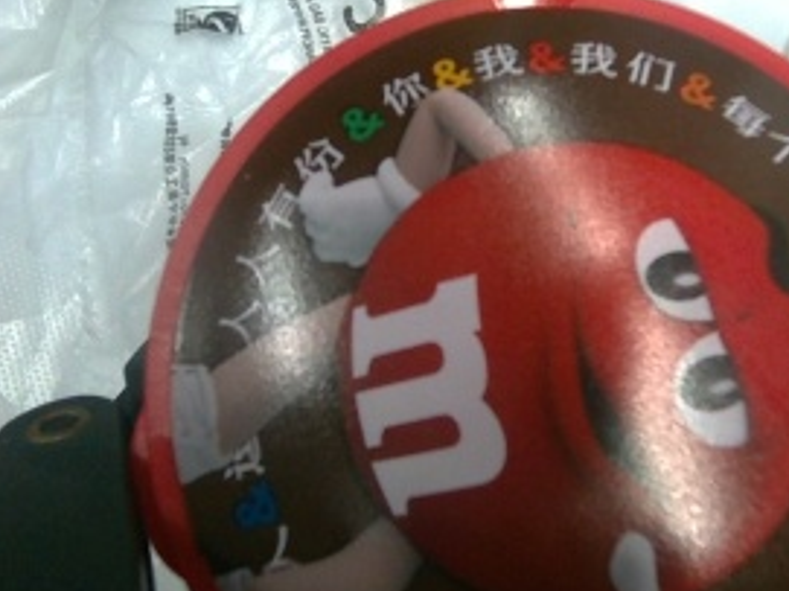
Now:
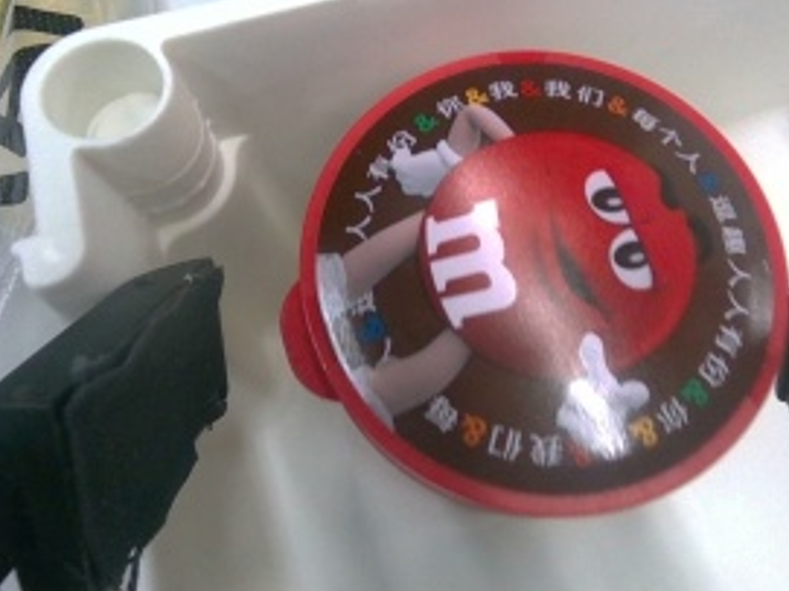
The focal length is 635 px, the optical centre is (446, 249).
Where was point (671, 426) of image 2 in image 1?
out of view
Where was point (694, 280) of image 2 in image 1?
moved
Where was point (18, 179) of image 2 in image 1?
hidden
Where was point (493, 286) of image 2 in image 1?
moved
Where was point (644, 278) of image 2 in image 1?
moved
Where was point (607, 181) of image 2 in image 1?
moved
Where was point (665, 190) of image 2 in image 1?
moved
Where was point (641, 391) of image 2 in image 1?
out of view
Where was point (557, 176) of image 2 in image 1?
moved
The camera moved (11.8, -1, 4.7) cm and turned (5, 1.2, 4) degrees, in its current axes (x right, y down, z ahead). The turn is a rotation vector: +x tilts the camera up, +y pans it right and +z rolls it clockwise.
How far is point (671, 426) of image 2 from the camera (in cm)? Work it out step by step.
Same point in image 1: out of view, so can't triangulate
Depth by eye ≈ 7.4 cm
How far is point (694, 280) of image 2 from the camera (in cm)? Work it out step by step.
Same point in image 1: it moved, so can't triangulate
Depth by eye ≈ 8.0 cm
